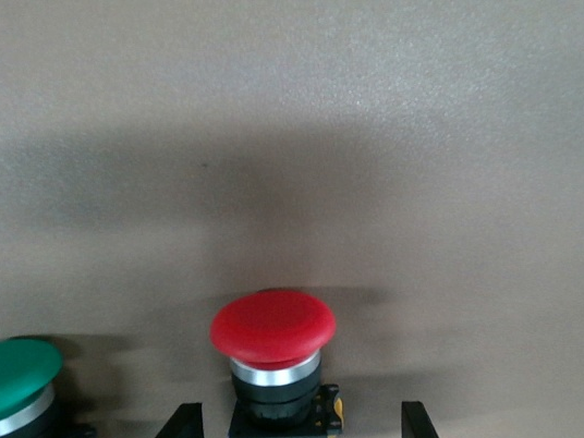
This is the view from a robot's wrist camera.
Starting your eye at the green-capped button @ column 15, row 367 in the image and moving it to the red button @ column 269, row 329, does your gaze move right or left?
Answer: right
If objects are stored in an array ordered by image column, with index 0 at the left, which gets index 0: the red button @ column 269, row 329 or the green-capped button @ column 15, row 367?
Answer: the green-capped button
